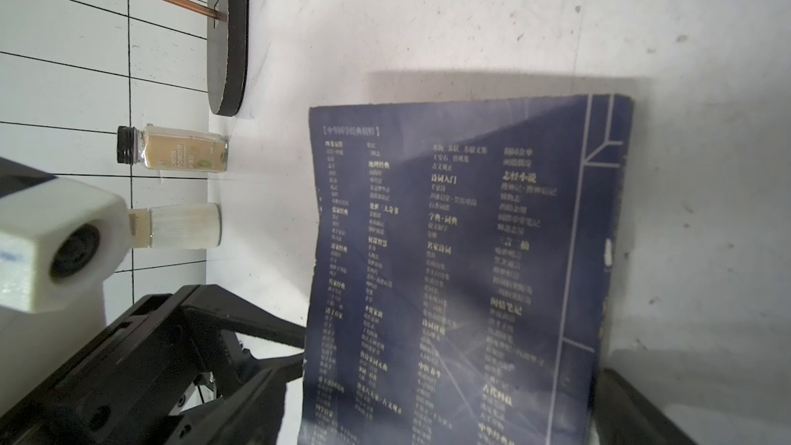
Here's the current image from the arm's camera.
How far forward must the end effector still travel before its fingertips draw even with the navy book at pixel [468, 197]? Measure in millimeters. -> 34 mm
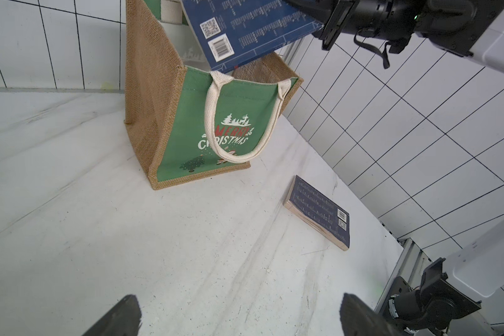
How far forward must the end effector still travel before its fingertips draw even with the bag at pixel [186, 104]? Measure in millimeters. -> 238 mm
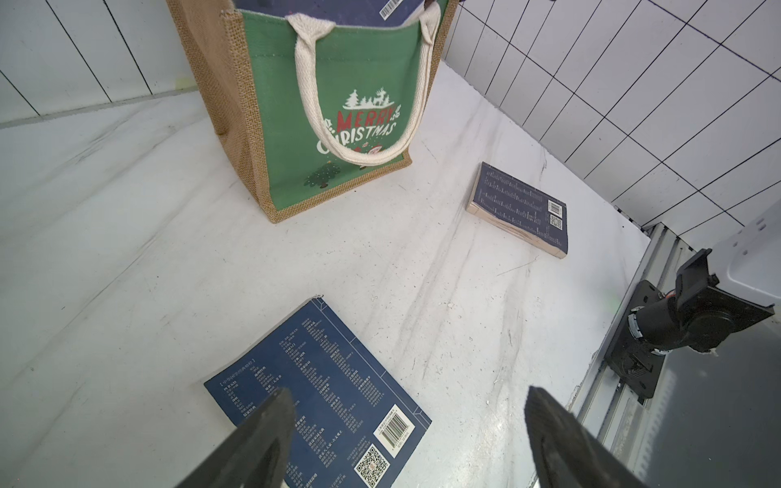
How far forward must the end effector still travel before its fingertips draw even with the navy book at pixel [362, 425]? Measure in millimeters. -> 103 mm
